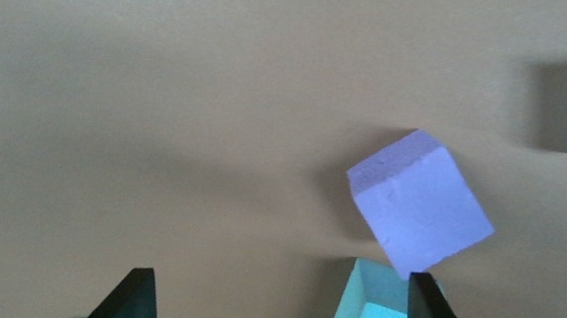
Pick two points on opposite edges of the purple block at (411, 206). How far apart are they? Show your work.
True span: about 5.8 cm
Edges: (372, 229), (462, 177)
Span in pixels = sqrt((462 - 372)^2 + (229 - 177)^2) = 104 px
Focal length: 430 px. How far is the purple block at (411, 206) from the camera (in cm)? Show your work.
Distance from the camera = focal length * true span / span in pixels = 430 * 5.8 / 104 = 24.0 cm
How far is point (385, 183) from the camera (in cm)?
23.9
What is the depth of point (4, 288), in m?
0.321
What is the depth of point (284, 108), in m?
0.294
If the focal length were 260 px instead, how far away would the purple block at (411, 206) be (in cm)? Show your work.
Distance from the camera = focal length * true span / span in pixels = 260 * 5.8 / 104 = 14.5 cm
